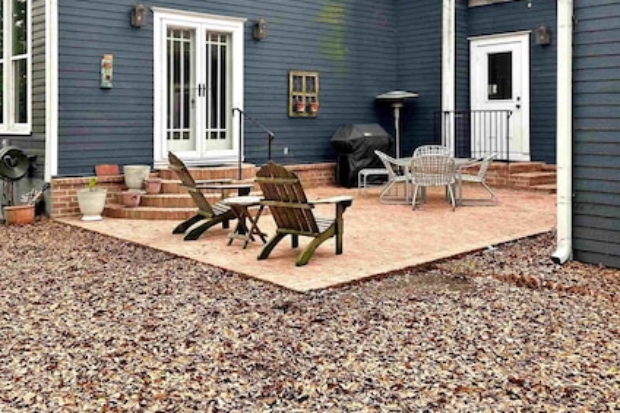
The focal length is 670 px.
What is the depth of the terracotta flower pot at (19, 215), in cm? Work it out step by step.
Opposite edges: (2, 214), (35, 215)
Actual size ≈ 38.2 cm
Size in the image = √((35 - 2)² + (215 - 214)²) = 33 px
Depth = focal length × actual size / size in the image = 670 × 38.2 / 33 = 775.6 cm
